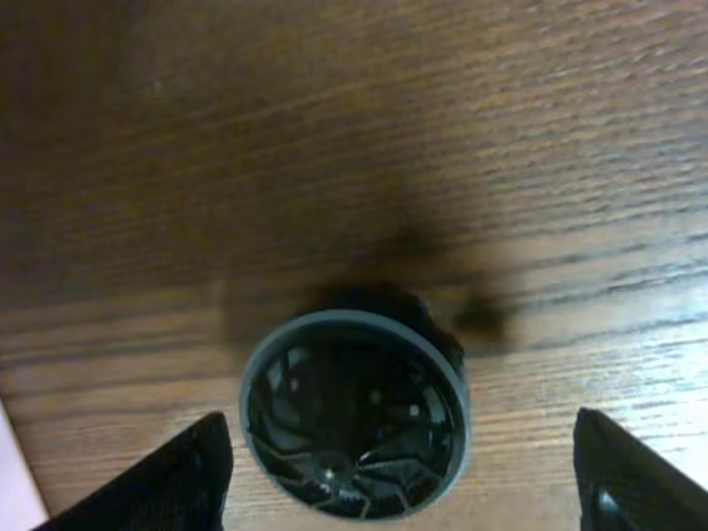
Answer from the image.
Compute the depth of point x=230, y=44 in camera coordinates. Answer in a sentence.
The distance from the camera to point x=230, y=44 is 11.2 centimeters.

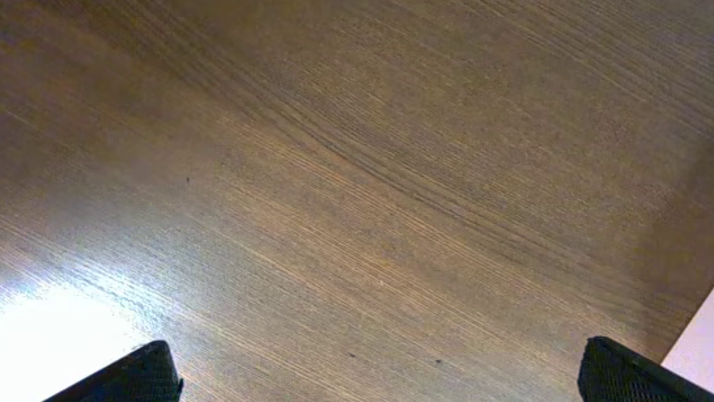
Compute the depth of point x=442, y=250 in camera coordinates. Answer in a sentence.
The distance from the camera to point x=442, y=250 is 35.7 centimeters.

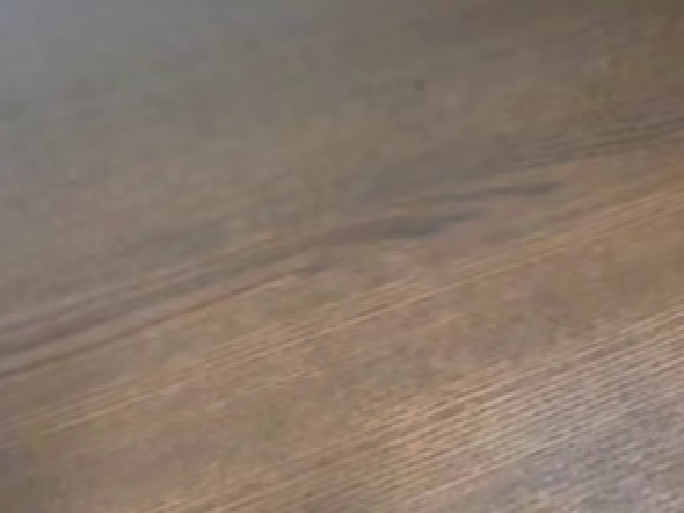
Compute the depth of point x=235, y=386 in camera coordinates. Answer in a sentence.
The distance from the camera to point x=235, y=386 is 25.1 centimeters.

